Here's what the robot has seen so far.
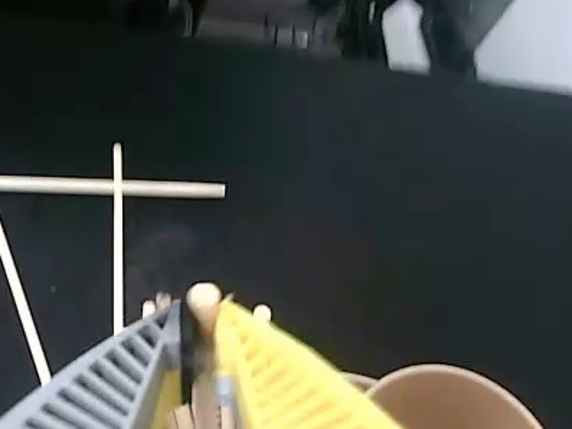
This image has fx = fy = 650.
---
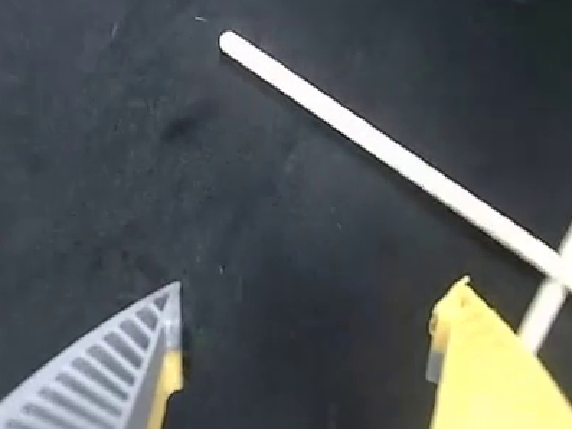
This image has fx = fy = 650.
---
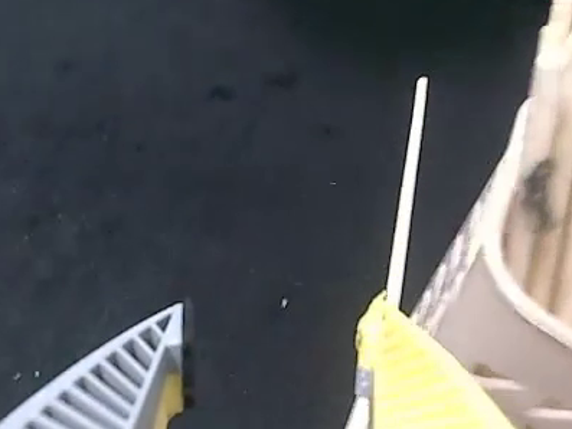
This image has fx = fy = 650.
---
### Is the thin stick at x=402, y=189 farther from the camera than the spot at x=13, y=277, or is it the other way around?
the thin stick at x=402, y=189

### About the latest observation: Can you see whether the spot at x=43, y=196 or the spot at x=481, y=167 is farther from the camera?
the spot at x=481, y=167

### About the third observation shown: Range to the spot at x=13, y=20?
384 millimetres

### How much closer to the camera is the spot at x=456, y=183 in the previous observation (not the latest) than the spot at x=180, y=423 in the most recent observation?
75 millimetres

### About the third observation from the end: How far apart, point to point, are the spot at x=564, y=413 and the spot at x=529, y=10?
788 millimetres

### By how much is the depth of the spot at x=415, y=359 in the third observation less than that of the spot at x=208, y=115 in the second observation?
57 millimetres

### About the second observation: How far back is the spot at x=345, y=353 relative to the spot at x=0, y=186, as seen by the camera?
25 millimetres

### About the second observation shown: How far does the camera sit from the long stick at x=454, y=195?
189 millimetres

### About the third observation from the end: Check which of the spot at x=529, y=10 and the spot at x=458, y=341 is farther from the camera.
the spot at x=529, y=10

